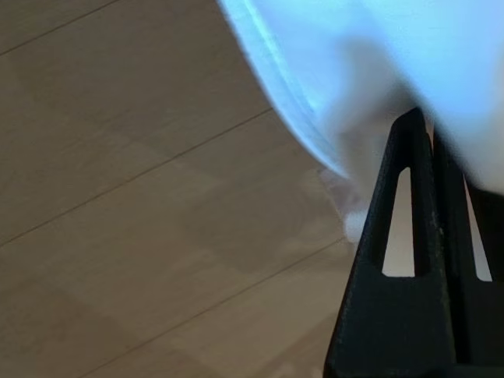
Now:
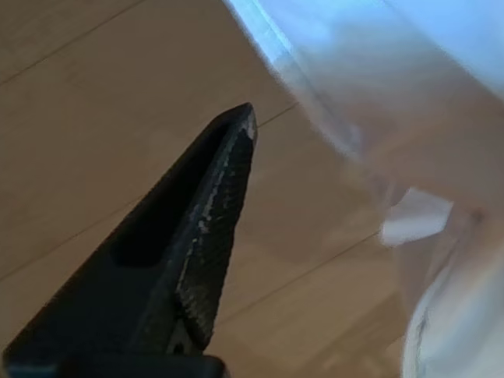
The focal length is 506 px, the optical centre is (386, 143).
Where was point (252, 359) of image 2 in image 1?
[198, 369]
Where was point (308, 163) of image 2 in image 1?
[268, 172]
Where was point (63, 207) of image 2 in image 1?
[12, 203]
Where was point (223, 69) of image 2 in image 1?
[190, 75]
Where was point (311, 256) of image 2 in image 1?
[265, 265]
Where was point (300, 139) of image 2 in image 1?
[262, 149]
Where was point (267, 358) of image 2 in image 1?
[214, 368]
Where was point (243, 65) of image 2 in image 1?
[210, 72]
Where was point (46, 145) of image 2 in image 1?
[0, 139]
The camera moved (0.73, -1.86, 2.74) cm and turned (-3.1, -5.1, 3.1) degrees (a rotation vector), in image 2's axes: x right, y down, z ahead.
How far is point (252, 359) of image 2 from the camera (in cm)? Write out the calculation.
In image 1: (198, 369)
Lens distortion: small
Without the rotation = (198, 369) rotated by (3.1, 5.1, -3.1) degrees = (262, 339)
Disparity in y = 339 − 359 = -20 px
Pixels from centre = 339 − 143 = 196 px
Depth = (focal length × move down − pixels from centre × move ahead) / disparity = (506 × (-1.86) − 196 × 2.74) / (-20) = (-941.16 − 537.04) / (-20) = -1478.2 / (-20) = 73.9 cm
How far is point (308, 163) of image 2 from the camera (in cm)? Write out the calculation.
In image 1: (268, 172)
Lens distortion: small
Without the rotation = (268, 172) rotated by (3.1, 5.1, -3.1) degrees = (316, 149)
Disparity in y = 149 − 163 = -14 px
Pixels from centre = 149 − 143 = 6 px
Depth = (focal length × move down − pixels from centre × move ahead) / disparity = (506 × (-1.86) − 6 × 2.74) / (-14) = (-941.16 − 16.44) / (-14) = -957.6 / (-14) = 68.4 cm
